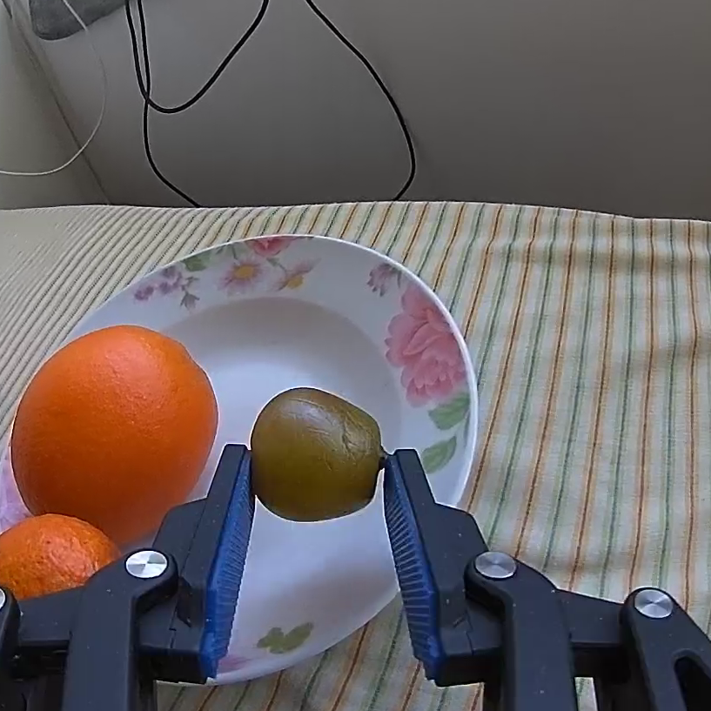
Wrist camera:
In the camera's view, should the gripper head left or right to get from the kiwi near <318, 452> to the small orange near <51, 553>? Answer: left
Which horizontal direction in the image must a gripper holding the kiwi near <318, 452> go to deliver it to the small orange near <51, 553>, left or right? Answer: left
